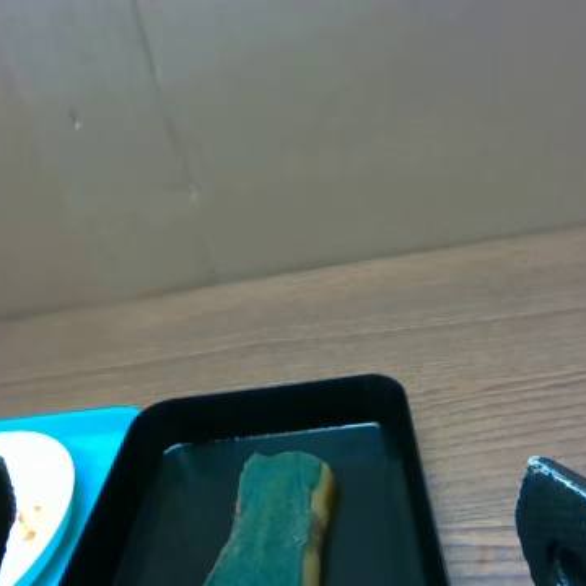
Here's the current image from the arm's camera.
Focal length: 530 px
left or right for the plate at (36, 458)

Left

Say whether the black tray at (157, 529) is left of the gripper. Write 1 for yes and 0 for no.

1

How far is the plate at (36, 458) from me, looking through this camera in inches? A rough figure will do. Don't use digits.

Fifteen inches

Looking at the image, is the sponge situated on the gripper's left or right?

Right

